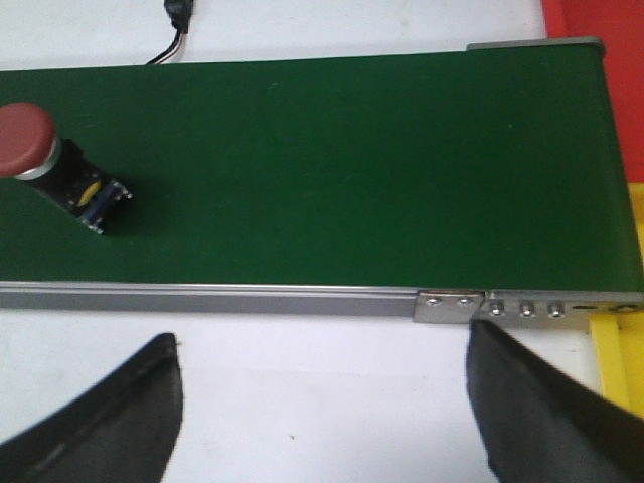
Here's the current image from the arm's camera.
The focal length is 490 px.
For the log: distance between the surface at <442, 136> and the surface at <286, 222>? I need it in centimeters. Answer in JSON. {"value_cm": 10.1}
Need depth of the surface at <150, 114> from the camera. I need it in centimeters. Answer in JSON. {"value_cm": 31.1}
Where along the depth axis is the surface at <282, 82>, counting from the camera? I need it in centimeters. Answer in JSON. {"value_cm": 30.8}
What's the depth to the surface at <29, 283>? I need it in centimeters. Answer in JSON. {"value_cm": 28.1}
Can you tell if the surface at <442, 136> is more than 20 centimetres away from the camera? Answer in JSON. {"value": true}
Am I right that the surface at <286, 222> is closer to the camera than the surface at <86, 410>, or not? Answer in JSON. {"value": false}
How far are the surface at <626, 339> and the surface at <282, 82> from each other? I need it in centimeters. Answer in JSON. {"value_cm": 25.7}
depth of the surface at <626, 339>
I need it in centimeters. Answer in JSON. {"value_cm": 29.5}
